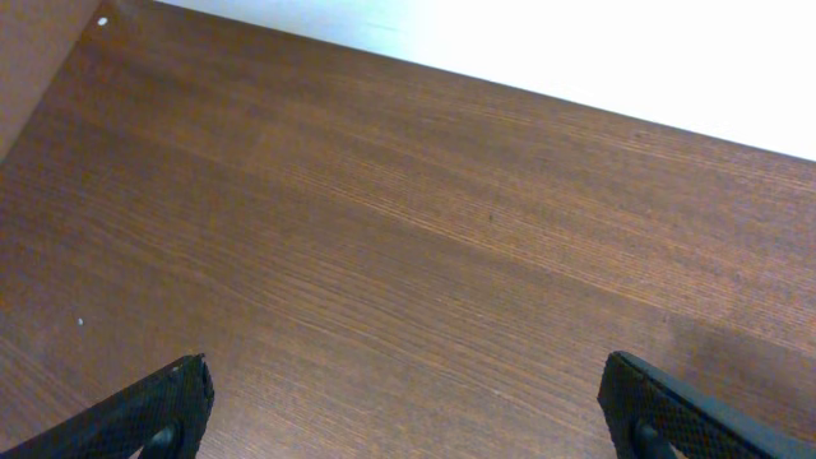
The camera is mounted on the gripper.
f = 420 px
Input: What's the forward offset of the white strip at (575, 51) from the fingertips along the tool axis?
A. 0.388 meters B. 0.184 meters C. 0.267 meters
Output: C
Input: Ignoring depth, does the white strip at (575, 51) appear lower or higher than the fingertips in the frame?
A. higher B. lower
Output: A
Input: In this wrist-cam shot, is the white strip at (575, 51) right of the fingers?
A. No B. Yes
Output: B
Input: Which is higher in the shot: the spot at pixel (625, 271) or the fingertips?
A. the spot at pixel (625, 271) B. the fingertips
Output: A
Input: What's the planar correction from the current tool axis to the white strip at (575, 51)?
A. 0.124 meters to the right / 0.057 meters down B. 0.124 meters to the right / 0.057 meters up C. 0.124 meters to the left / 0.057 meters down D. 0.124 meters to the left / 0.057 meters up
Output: B
